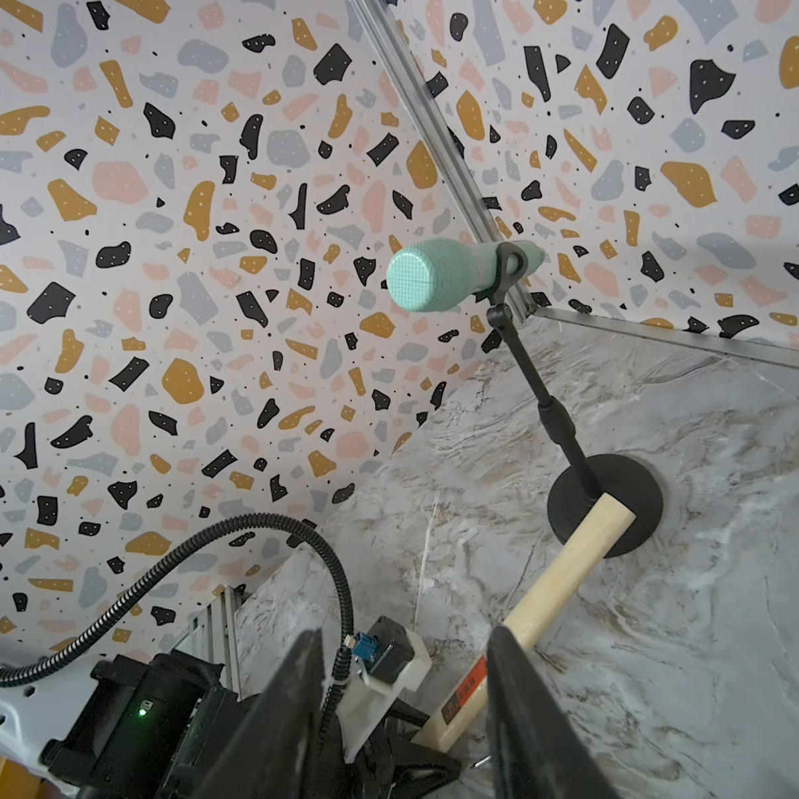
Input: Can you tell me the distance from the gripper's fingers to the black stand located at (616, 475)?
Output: I'd put it at 17.6in.
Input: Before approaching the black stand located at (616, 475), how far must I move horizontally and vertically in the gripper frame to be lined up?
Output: It's 8.8in right and 7.8in down in the gripper's frame.
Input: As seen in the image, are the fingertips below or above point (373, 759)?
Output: The fingertips appear above point (373, 759) in the image.
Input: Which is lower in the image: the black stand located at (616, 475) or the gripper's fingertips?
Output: The gripper's fingertips are lower in the image.
